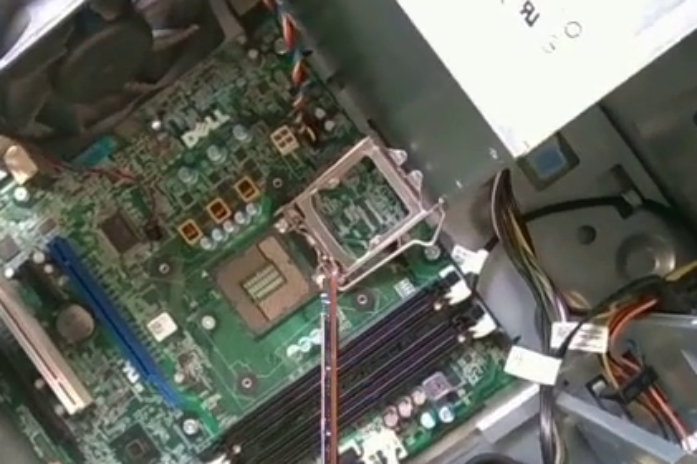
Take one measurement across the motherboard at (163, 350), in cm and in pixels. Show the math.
True size ≈ 24.3 cm
Edges: (29, 438), (411, 190)
Size in the image = sqrt((411 - 29)^2 + (438 - 190)^2) = 455 px
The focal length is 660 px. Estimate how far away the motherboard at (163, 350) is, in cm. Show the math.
Distance = focal length * true size / size in the image = 660 * 24.3 / 455 = 35.2 cm
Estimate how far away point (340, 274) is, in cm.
33.7
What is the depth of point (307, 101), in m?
0.338
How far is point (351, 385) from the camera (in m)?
0.339
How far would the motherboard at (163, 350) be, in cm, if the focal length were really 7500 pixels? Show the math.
Distance = focal length * true size / size in the image = 7500 * 24.3 / 455 = 400.5 cm
